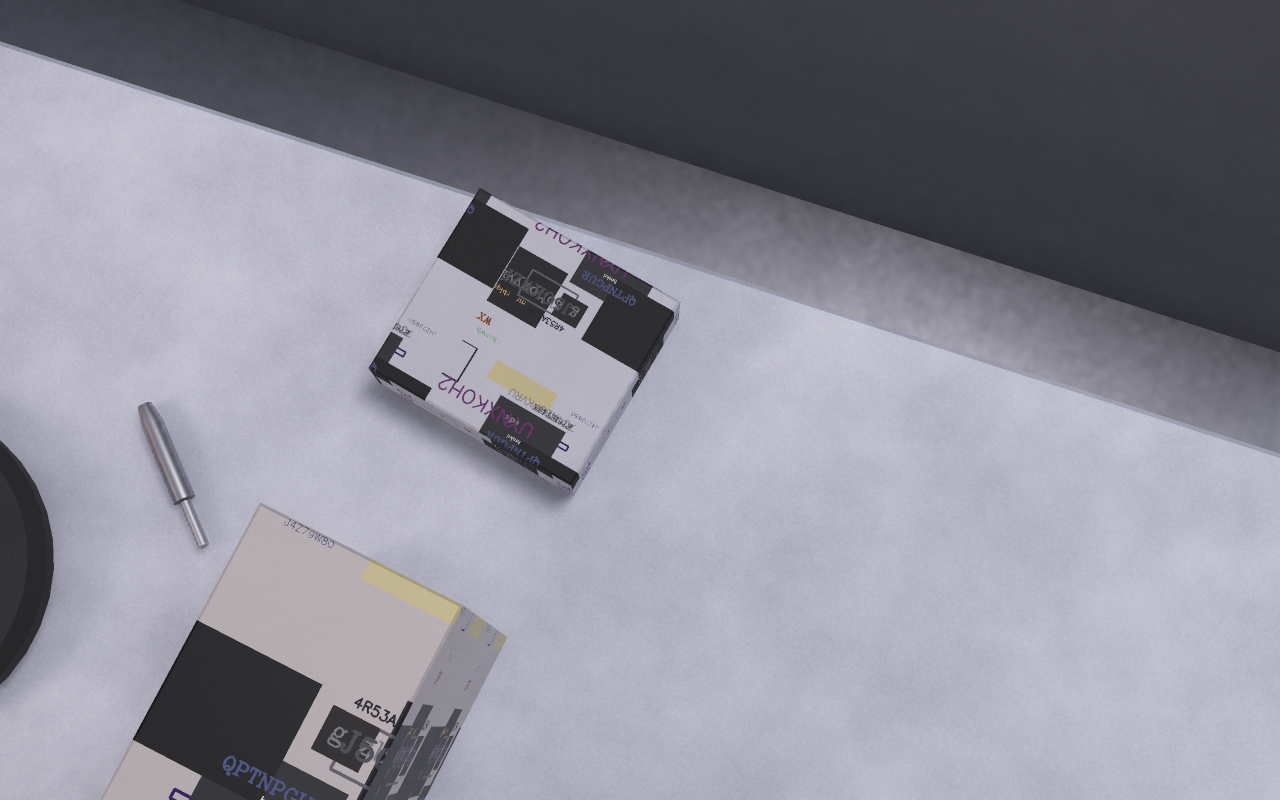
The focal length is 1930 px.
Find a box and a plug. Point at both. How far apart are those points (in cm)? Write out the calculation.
Box: pixel (526, 341), depth ≈ 65.2 cm
Plug: pixel (171, 468), depth ≈ 66.7 cm
Offset in the image plane ≈ 13.1 cm
Depth offset = 66.7 - 65.2 = 1.5 cm
Straight-line distance = sqrt(offset in the image plane^2 + depth offset^2) = sqrt(13.1^2 + 1.5^2) = 13.2 cm
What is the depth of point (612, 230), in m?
1.462
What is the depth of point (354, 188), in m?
0.692
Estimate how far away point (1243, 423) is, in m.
1.436
